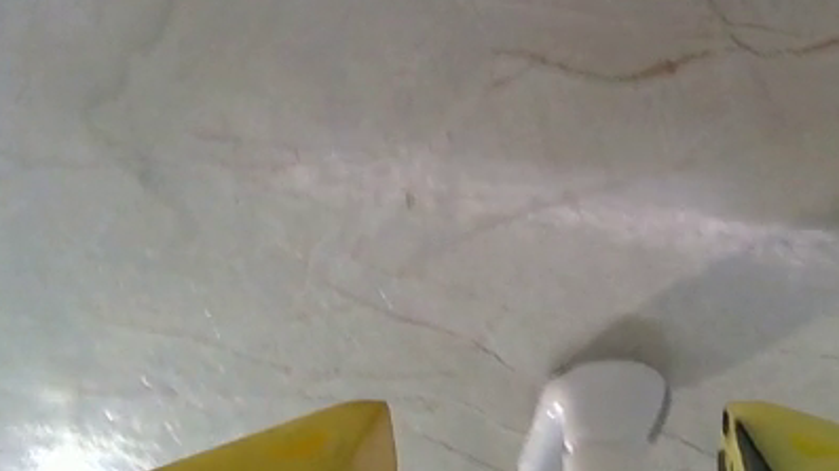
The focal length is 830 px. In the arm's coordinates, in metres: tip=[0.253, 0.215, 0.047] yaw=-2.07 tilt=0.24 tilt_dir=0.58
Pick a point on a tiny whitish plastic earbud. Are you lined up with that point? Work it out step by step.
Tiny whitish plastic earbud: pixel (594, 434)
Going straight down, the gripper lands at: (605, 282)
Offset right in the image ≈ 0.000 m
Offset up in the image ≈ -0.021 m
Image right, in the arm's axes = (cos(yaw), sin(yaw)) = (cos(-2.07), sin(-2.07)) = (-0.479, -0.878)
Image up, in the arm's axes = (-sin(yaw), cos(yaw)) = (0.878, -0.479)
Move = offset right × image right + offset up × image up = 0.000 × (-0.479, -0.878) + (-0.021) × (0.878, -0.479) = (-0.018, 0.010) m
Goal = tip + move = (0.253, 0.215) + (-0.018, 0.010) = (0.235, 0.225) m
Distance to move = √((-0.018)² + 0.010²) = 0.021 m
Lined up (within 0.02 m)? 0.021 ≥ 0.02, so no
